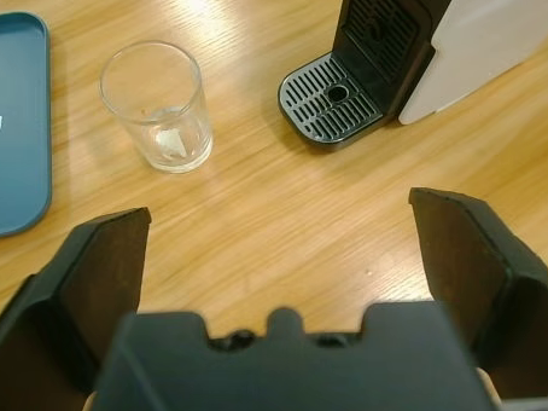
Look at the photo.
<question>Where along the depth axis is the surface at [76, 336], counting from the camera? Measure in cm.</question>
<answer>That's 7.6 cm.</answer>
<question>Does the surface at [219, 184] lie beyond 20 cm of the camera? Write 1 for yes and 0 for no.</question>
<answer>1</answer>
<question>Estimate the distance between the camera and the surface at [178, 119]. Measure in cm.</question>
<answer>Approximately 26.1 cm.</answer>
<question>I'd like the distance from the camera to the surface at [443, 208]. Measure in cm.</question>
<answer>Close to 10.2 cm.</answer>
